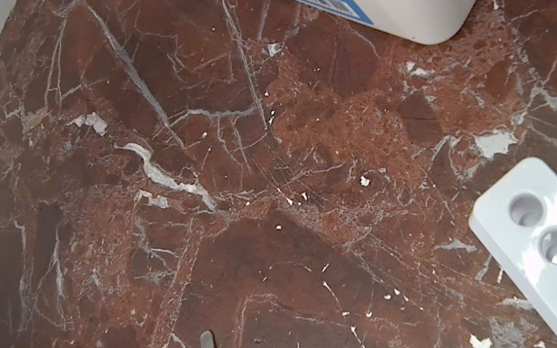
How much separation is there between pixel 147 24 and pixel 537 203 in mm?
361

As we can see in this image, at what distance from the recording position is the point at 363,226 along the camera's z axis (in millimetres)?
289

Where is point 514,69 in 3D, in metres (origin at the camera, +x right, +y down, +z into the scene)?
(0.133, -0.055, 0.260)

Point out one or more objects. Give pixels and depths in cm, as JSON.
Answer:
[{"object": "white rack", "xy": [553, 290], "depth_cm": 18.5}]

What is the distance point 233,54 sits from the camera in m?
0.379

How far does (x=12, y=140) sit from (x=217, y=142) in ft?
0.848

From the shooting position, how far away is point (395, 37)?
306mm

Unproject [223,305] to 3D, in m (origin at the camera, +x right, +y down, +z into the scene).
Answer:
(-0.034, 0.081, 0.331)

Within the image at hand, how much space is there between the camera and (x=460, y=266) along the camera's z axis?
253 mm

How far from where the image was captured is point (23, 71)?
53.4cm

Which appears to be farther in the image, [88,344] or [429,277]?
[88,344]

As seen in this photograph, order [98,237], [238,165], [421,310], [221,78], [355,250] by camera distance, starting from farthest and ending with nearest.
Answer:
[98,237]
[221,78]
[238,165]
[355,250]
[421,310]

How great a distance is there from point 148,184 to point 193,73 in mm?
89

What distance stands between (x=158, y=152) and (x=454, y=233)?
9.43 inches

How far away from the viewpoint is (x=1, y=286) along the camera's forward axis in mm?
466

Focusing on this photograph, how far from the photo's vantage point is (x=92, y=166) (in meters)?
0.438

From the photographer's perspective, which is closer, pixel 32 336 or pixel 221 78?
pixel 221 78

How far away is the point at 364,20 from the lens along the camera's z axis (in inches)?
11.60
